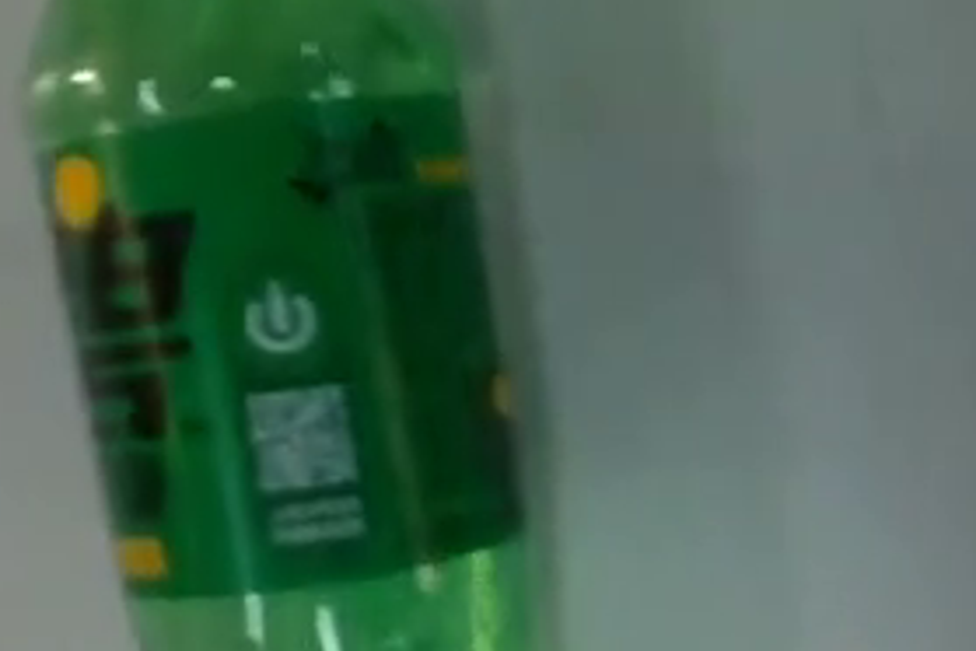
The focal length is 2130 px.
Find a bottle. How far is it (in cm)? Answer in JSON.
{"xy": [246, 75], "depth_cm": 27.1}
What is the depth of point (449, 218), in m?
0.286
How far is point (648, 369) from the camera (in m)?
0.325
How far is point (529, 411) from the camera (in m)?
0.328
